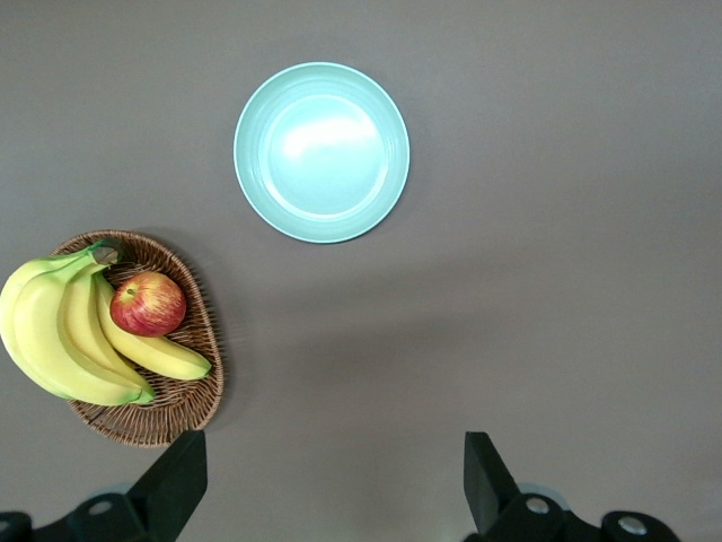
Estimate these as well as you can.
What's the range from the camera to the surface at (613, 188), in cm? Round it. About 52 cm from the camera.
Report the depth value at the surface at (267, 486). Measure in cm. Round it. Approximately 60 cm.
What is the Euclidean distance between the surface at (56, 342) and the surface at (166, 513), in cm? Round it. About 42 cm, straight-line.
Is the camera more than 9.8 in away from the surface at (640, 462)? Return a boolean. True
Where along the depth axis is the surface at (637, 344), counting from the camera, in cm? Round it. I'd estimate 56 cm.
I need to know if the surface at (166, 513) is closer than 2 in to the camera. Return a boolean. False
